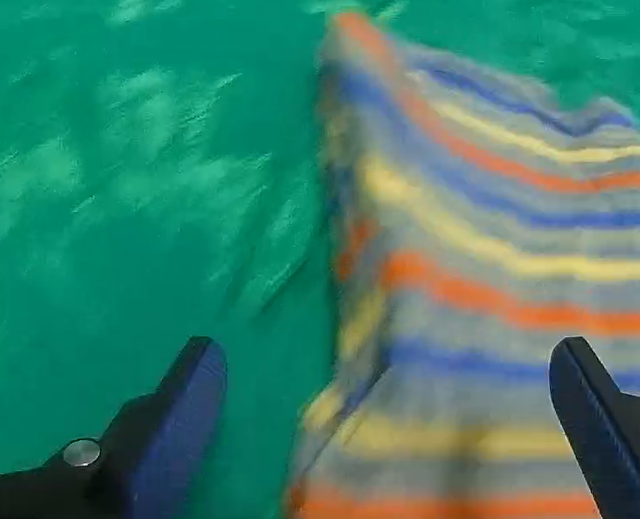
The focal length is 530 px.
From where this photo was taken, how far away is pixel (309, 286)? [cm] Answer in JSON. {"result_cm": 20.3}
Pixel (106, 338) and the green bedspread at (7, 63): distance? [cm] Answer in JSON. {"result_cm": 14.5}
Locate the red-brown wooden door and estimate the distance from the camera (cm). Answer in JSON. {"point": null, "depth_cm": null}
